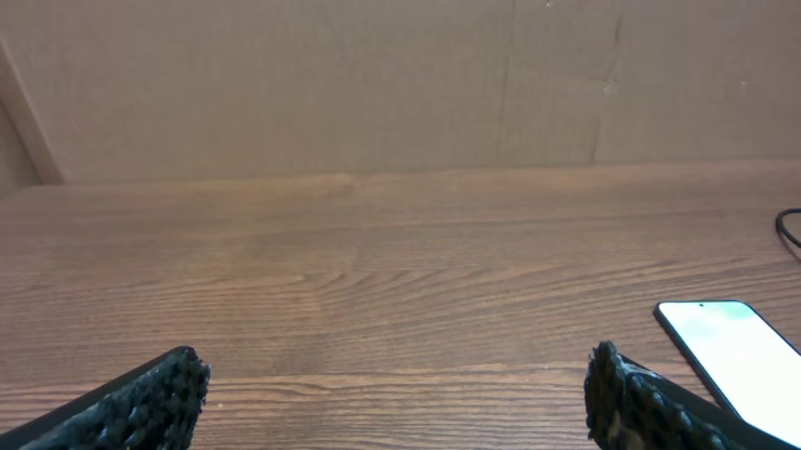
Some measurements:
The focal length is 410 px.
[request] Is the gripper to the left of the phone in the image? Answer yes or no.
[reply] yes
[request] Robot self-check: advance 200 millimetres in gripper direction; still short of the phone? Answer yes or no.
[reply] no
